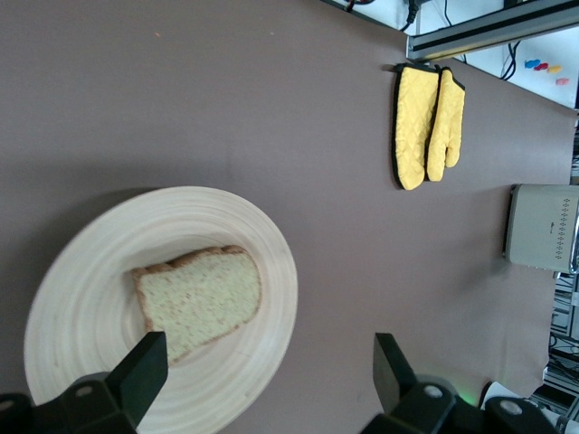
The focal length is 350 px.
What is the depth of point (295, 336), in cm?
55.4
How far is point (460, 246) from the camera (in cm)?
89.2
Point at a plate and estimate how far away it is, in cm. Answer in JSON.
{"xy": [82, 308], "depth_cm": 33.2}
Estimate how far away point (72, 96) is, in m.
0.329
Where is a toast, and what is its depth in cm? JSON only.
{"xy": [200, 293], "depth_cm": 40.1}
